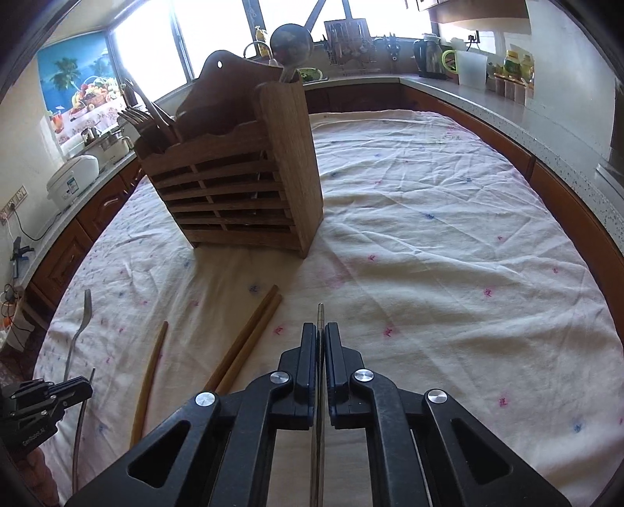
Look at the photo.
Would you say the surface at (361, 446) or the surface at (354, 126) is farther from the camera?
surface at (354, 126)
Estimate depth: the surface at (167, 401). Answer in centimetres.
13.1
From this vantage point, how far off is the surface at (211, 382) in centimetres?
14.0
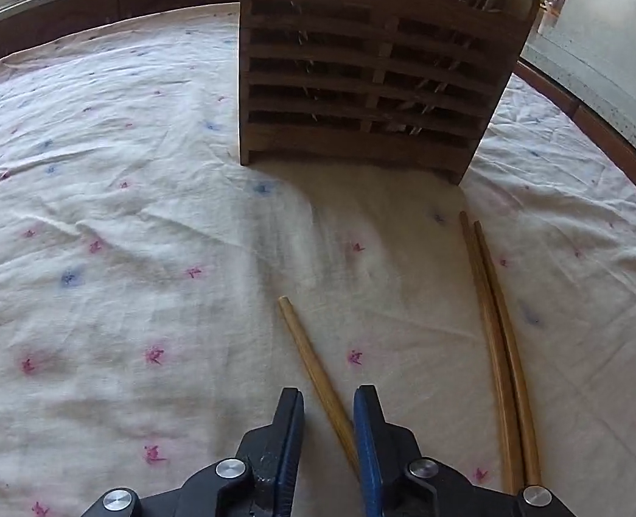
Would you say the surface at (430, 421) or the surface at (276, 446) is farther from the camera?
surface at (430, 421)
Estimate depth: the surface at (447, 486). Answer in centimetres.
6.8
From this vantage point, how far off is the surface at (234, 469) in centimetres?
7.4
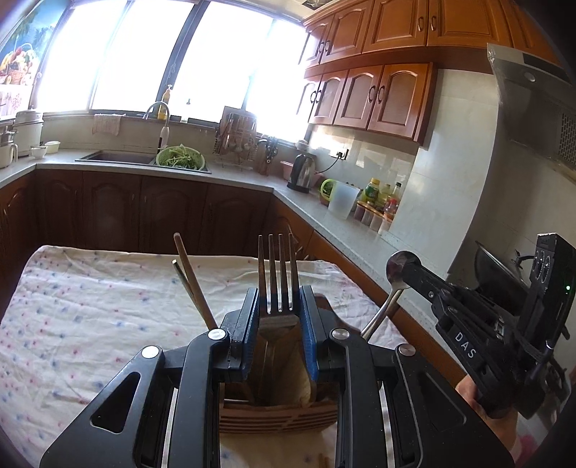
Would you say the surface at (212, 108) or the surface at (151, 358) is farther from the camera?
surface at (212, 108)
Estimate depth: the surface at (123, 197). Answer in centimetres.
91.7
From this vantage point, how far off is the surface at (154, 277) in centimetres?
37.8
